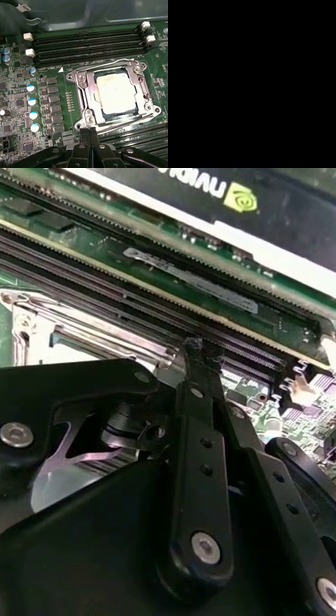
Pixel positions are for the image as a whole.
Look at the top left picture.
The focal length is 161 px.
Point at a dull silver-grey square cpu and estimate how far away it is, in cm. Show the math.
Location: (117, 93)
Edges: (94, 95), (135, 91)
Size in the image = sqrt((135 - 94)^2 + (95 - 91)^2) = 41 px
Physical size ≈ 4.9 cm
Depth = focal length * physical size / size in the image = 161 * 4.9 / 41 = 19.2 cm
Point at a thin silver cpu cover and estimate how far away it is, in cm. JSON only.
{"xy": [83, 90], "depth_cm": 17.9}
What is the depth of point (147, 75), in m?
0.20
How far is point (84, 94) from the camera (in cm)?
17.8
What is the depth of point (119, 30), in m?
0.21
